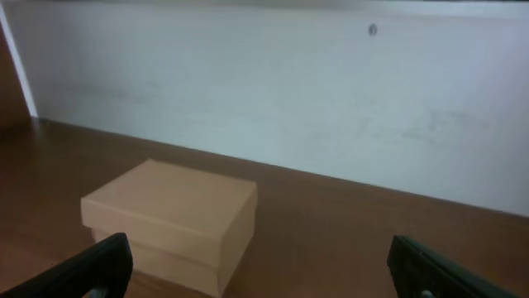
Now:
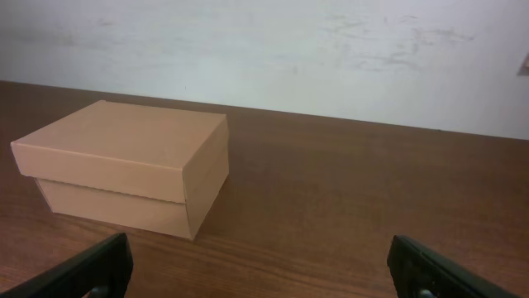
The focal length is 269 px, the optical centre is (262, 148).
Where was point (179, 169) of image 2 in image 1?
[217, 239]
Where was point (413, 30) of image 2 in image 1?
[430, 111]
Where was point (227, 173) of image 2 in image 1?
[252, 233]
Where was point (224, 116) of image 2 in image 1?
[255, 184]
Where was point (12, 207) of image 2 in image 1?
[67, 249]
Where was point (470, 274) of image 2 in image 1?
on the gripper
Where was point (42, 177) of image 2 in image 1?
[99, 229]
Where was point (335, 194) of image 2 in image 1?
[351, 265]
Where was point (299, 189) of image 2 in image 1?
[318, 257]
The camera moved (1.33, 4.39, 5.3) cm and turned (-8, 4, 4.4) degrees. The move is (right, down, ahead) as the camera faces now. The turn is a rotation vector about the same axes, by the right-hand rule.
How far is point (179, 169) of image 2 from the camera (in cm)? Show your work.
In image 1: (217, 239)
Lens distortion: small
Corrected for the turn = (217, 239) rotated by (8, -4, -4.4) degrees = (205, 203)
Disparity in y = 203 - 169 = 34 px
Pixels from centre = 203 - 148 = 55 px
Depth = (focal length * move down - pixels from centre * move ahead) / disparity = (269 * 4.39 - 55 * 5.3) / 34 = (1180.91 - 291.5) / 34 = 889.41 / 34 = 26.2 cm
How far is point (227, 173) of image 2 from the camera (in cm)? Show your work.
In image 1: (252, 233)
Lens distortion: small
Corrected for the turn = (252, 233) rotated by (8, -4, -4.4) degrees = (239, 195)
Disparity in y = 195 - 173 = 22 px
Pixels from centre = 195 - 148 = 47 px
Depth = (focal length * move down - pixels from centre * move ahead) / disparity = (269 * 4.39 - 47 * 5.3) / 22 = (1180.91 - 249.1) / 22 = 931.81 / 22 = 42.4 cm
